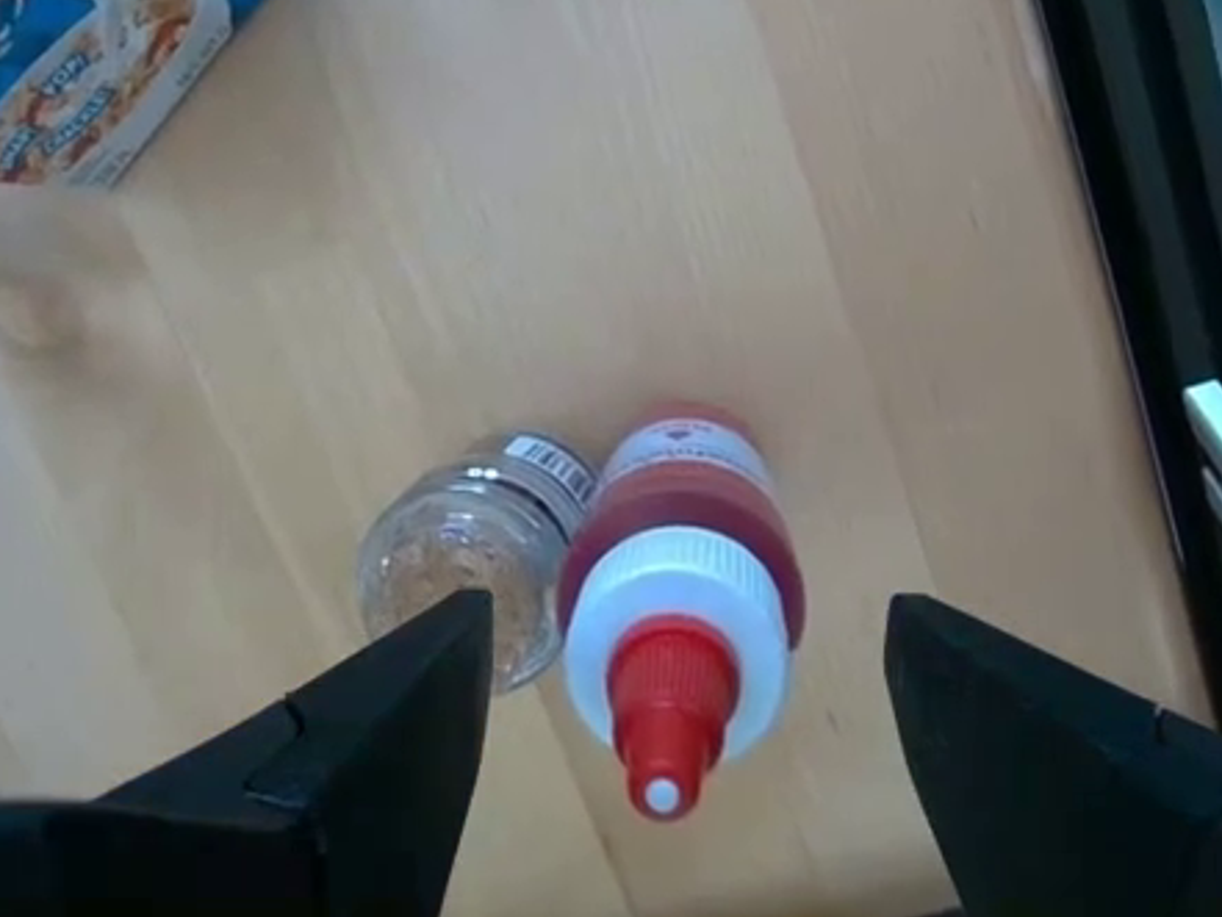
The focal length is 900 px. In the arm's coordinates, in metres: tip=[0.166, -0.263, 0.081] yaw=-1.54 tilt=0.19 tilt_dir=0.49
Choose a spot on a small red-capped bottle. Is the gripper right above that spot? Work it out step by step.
Small red-capped bottle: pixel (680, 577)
Where the gripper would land: (686, 630)
Gap right in the picture ≈ -0.001 m
Gap up in the picture ≈ 0.008 m
Picture right, in the arm's axes = (cos(yaw), sin(yaw)) = (cos(-1.54), sin(-1.54)) = (0.031, -1.000)
Picture up, in the arm's axes = (-sin(yaw), cos(yaw)) = (1.000, 0.031)
Move = gap right × picture right + gap up × picture up = -0.001 × (0.031, -1.000) + 0.008 × (1.000, 0.031) = (0.008, 0.001) m
New position = tip + move = (0.166, -0.263) + (0.008, 0.001) = (0.174, -0.262) m
Distance to move = √(0.008² + 0.001²) = 0.008 m
Lined up (within 0.02 m)? 0.008 < 0.02, so yes
